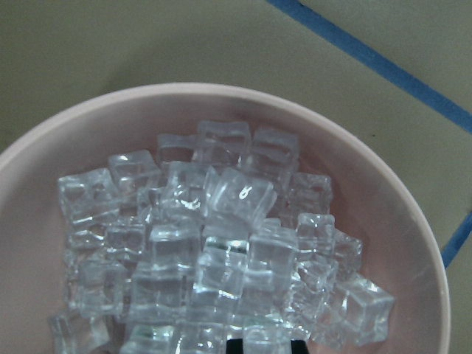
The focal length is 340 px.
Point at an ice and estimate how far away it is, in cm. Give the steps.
Location: (77, 335)
Endpoints: (52, 332), (107, 332)
Size in the image = 107 - 52 = 55 px
Real size ≈ 2.8 cm
Depth = focal length · real size / size in the image = 340 · 2.8 / 55 = 17.3 cm
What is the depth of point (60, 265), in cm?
18.7
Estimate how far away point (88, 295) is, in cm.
18.1
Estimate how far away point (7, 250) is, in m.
0.155
